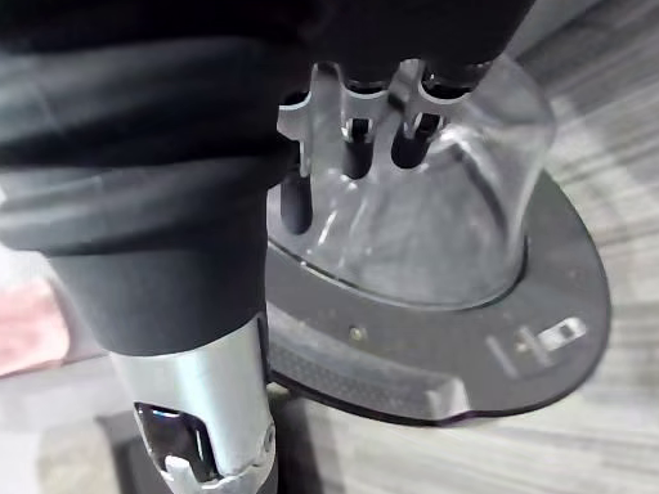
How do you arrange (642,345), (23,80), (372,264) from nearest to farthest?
(23,80) < (372,264) < (642,345)

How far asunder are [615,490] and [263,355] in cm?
70.7

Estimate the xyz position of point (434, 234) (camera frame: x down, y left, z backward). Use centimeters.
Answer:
(-0.5, -4.1, -15.9)

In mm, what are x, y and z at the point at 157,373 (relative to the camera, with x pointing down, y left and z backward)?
(20, 27, -58)

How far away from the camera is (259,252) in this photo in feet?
0.20

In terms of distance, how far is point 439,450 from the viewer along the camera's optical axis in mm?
804

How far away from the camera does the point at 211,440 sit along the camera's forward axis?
64 mm

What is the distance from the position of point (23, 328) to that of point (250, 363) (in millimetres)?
1362

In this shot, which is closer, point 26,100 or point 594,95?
point 26,100

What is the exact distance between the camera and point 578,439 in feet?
1.95

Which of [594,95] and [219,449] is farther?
[594,95]

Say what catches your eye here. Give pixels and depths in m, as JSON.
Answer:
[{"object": "dark ribbed cover", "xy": [129, 104], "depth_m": 0.040}]

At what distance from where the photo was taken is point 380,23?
0.190 feet

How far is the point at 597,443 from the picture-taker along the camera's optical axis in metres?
0.57

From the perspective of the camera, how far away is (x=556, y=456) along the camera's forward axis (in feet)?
2.04

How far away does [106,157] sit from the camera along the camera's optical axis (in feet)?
0.14

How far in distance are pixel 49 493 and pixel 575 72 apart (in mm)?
1236

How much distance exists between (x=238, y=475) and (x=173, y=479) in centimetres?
1.5
